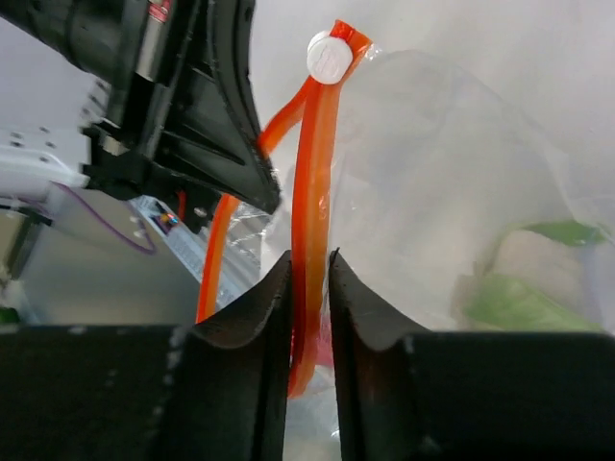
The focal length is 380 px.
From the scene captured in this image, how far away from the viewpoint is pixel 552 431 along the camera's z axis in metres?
0.029

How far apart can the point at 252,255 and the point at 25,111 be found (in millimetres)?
505

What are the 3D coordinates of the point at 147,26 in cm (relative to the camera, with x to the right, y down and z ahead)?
(-7.8, -9.8, 17.6)

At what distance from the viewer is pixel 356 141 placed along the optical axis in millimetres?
444

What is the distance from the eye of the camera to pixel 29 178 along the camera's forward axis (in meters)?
0.420

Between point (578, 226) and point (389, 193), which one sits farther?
point (389, 193)

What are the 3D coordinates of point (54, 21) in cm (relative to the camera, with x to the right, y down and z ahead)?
(-13.4, -11.0, 19.3)

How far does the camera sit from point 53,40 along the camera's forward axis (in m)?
0.197

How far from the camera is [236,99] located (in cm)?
21.1

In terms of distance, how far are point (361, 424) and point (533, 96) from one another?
0.394 m

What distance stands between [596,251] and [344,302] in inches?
12.72

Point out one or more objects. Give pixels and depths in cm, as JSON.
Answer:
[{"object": "small white slider", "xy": [329, 56], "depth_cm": 12.7}, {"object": "zipper", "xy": [312, 191], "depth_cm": 13.2}]

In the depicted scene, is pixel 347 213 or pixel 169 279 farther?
pixel 169 279

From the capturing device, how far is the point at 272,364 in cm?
8.8

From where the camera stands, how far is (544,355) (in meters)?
0.033

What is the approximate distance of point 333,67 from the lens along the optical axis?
0.128m

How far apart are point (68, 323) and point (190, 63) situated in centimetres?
67.1

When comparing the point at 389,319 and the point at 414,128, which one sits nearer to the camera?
the point at 389,319
